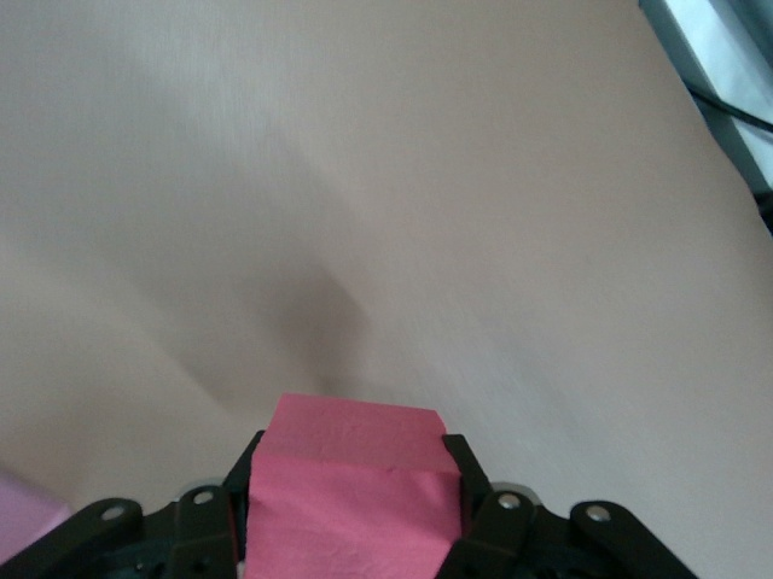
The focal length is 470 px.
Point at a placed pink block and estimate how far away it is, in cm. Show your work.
Position in the image: (355, 479)
Endpoints: (250, 486), (458, 486)
Span in pixels = 458 − 250 = 208 px
Actual span ≈ 5.3 cm
Distance = focal length × actual span ÷ span in pixels = 470 × 5.3 ÷ 208 = 12.0 cm
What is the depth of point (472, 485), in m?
0.123
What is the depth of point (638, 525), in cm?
10.3
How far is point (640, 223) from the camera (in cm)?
24.2
